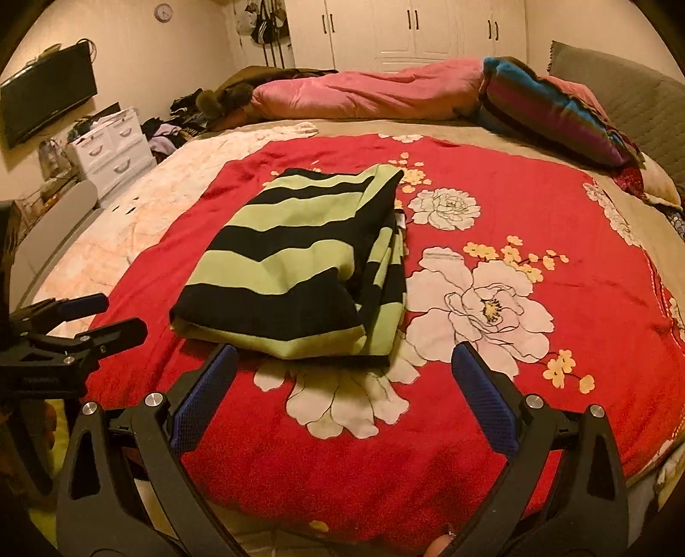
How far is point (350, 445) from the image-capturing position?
6.22 inches

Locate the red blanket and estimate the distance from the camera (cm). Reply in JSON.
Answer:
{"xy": [492, 188], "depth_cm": 37.9}

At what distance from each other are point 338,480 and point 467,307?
18.3 cm

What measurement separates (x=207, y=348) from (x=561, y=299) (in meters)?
0.372

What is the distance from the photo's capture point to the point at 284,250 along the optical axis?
22.7cm

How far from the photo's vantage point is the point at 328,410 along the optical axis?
0.586ft

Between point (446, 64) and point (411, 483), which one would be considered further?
point (446, 64)

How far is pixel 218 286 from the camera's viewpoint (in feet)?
0.715

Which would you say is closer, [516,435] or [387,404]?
[516,435]

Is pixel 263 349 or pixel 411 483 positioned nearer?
pixel 411 483

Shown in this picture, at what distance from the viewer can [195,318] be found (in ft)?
0.667

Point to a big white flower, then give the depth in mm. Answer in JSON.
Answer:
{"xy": [483, 309], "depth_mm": 220}

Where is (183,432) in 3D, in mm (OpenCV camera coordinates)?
(-48, 48, 59)

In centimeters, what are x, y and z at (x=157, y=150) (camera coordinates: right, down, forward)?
(-125.9, -83.8, 133.0)

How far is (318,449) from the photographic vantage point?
158 mm

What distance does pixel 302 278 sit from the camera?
0.192 m

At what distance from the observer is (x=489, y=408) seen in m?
0.072

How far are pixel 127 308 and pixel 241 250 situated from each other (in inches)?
7.71

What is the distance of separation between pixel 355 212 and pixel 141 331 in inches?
7.94
